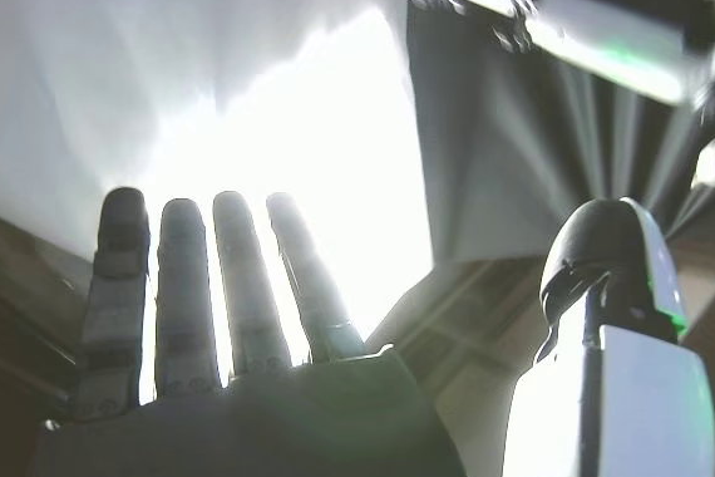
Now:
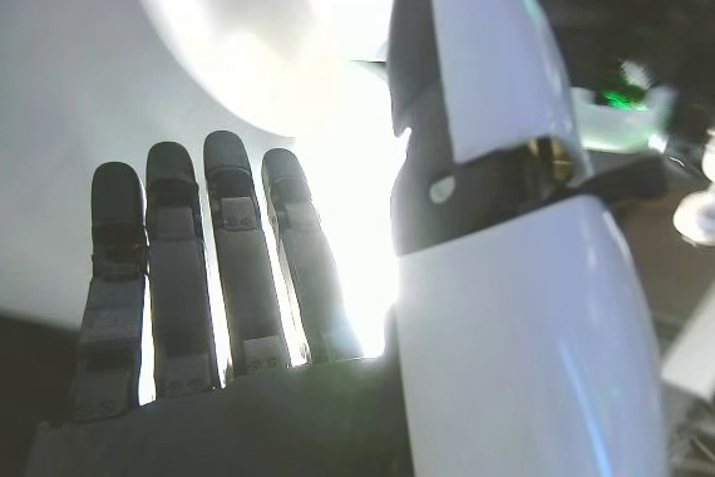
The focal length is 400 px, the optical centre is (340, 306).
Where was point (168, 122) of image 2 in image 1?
[144, 36]
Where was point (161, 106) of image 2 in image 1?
[141, 17]
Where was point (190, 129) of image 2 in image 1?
[163, 53]
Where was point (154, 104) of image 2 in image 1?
[135, 13]
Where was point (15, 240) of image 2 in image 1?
out of view
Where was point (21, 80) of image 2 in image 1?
out of view
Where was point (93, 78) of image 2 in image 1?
out of view
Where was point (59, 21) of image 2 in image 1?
out of view
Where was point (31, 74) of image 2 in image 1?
out of view
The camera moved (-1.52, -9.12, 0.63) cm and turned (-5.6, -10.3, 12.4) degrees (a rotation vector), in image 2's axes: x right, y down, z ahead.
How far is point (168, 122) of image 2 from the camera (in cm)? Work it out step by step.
In image 1: (144, 36)
Lens distortion: too large to triangulate
Estimated depth ≈ 41.8 cm
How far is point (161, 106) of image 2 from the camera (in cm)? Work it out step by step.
In image 1: (141, 17)
Lens distortion: too large to triangulate
Estimated depth ≈ 40.5 cm
